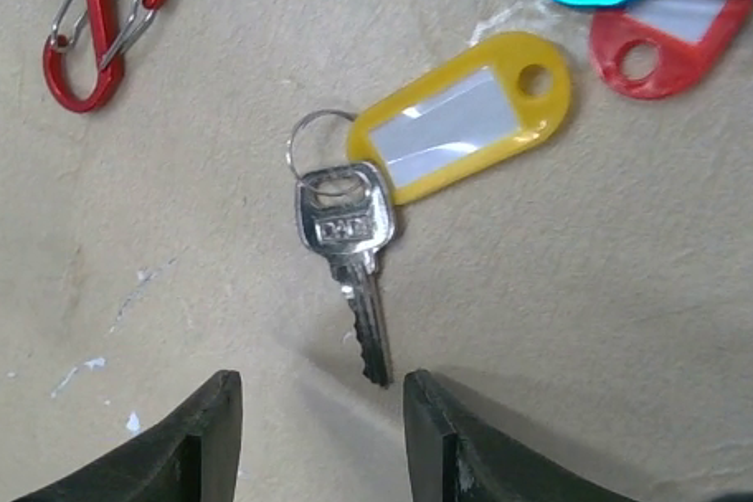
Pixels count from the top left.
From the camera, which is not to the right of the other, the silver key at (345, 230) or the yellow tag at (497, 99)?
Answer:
the silver key
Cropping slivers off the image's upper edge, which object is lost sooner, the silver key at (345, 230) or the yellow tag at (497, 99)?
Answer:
the yellow tag
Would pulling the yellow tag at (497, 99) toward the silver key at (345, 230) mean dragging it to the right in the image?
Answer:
no
